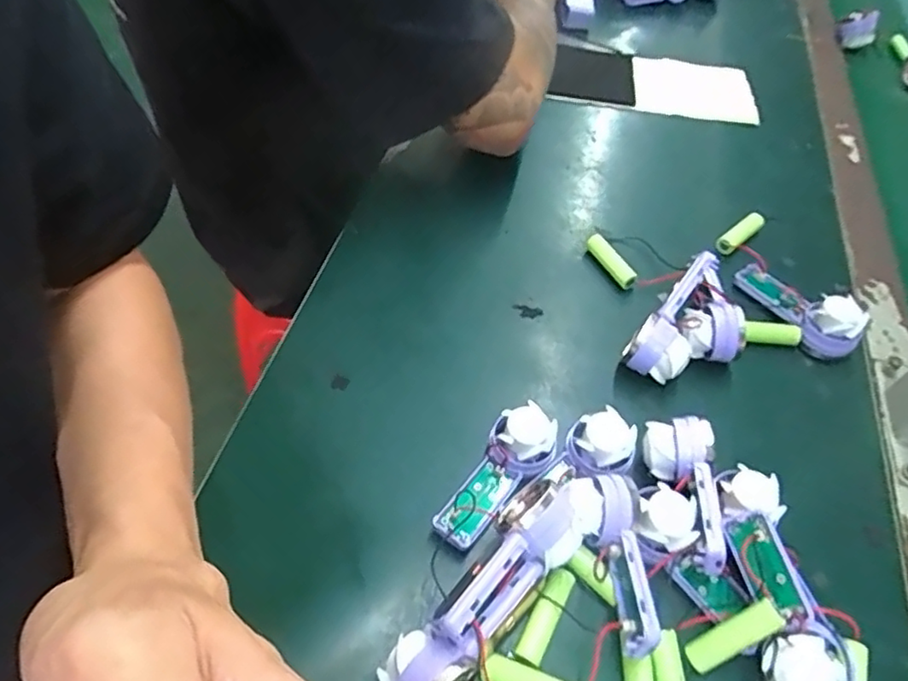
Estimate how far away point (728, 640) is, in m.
0.305
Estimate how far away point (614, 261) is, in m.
0.482
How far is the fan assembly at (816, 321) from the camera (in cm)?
46.6
